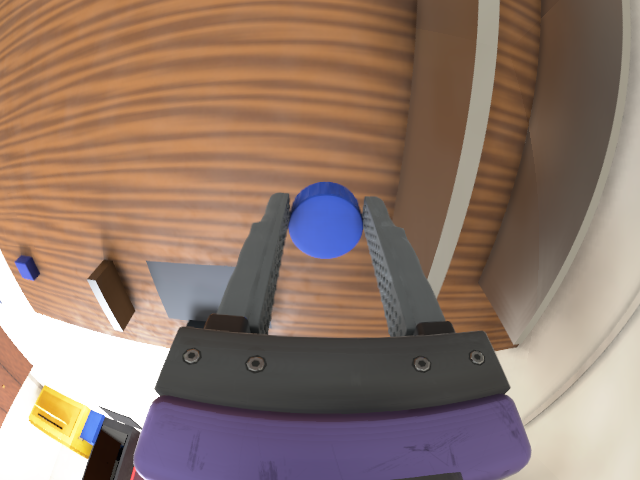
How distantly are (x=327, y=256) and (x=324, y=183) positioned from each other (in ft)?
0.148

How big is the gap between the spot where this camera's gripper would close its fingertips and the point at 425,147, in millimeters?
109

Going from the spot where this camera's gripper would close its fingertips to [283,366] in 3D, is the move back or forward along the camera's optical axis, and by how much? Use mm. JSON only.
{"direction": "back", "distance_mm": 112}

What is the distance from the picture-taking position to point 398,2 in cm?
18.7

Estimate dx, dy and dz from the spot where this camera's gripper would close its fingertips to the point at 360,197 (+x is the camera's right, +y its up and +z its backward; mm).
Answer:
(40, 26, -131)

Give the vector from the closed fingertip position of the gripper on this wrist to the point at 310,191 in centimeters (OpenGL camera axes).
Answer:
(-0.9, 0.8, 0.7)

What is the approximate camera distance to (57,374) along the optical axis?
2468 mm

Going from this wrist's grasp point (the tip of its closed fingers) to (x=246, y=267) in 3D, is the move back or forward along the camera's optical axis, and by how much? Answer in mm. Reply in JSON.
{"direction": "back", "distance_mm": 67}

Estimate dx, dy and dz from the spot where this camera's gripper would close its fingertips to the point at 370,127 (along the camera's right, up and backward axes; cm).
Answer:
(4.6, 9.1, -9.0)

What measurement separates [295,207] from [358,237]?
0.137ft

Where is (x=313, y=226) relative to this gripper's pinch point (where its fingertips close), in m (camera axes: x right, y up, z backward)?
(-0.008, -0.012, 0.005)

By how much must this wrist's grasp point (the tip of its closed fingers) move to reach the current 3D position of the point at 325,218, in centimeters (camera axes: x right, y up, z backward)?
(-0.1, -0.8, 0.8)

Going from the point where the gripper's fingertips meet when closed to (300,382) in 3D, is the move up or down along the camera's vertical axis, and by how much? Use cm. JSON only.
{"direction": "down", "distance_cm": 4.9}

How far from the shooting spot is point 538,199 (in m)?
0.239

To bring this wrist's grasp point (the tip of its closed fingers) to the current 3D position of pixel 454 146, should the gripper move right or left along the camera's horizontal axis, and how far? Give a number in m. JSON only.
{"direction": "right", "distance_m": 0.083}

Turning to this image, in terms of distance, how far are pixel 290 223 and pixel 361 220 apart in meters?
0.041

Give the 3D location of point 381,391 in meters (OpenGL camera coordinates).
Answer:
(0.013, -0.031, -0.051)

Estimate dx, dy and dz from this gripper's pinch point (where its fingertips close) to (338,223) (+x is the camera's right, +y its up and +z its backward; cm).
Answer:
(0.7, -1.0, 0.6)

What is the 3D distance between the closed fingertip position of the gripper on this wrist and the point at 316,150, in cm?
12.5

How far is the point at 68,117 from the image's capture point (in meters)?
0.229
